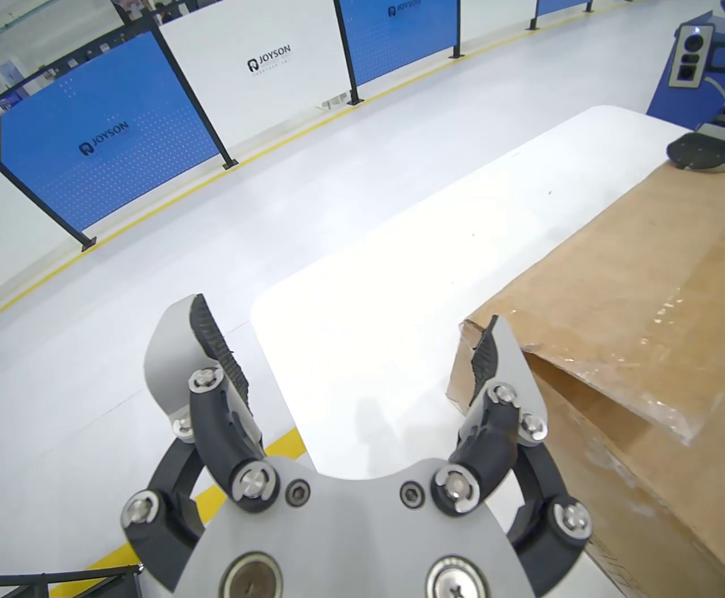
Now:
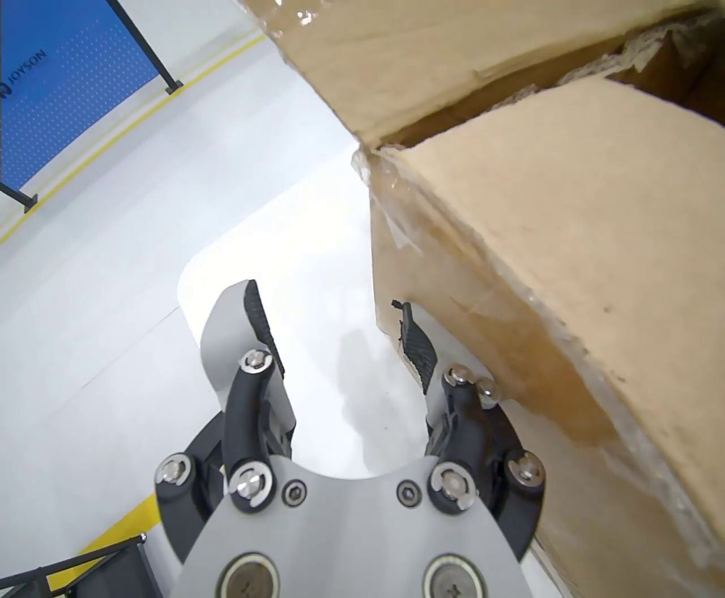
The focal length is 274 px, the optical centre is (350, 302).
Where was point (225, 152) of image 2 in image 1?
[268, 218]
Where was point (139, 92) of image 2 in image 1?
[201, 165]
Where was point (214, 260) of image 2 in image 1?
[279, 295]
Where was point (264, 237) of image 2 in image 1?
[315, 282]
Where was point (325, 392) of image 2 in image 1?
[354, 386]
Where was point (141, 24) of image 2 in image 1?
[210, 113]
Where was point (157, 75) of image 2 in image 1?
[217, 153]
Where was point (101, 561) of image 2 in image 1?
[97, 584]
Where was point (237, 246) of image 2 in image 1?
[295, 287]
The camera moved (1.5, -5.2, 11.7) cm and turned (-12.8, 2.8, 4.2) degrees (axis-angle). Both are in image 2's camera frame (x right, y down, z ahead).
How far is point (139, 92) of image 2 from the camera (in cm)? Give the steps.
In image 1: (201, 165)
Lens distortion: too large to triangulate
Depth ≈ 181.3 cm
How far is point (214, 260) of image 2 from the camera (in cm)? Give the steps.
In image 1: (279, 295)
Lens distortion: small
Corrected for the turn = (279, 295) rotated by (12.8, -2.8, -4.2) degrees = (259, 238)
Shift in x = 259 - 214 = 45 px
Pixels from centre = 259 - 350 = -91 px
Depth = (focal length · move right - pixels from centre · move ahead) / shift = (274 · 1.5 - (-91) · 11.7) / 45 = (411 - (-1064.7)) / 45 = 1475.7 / 45 = 32.8 cm
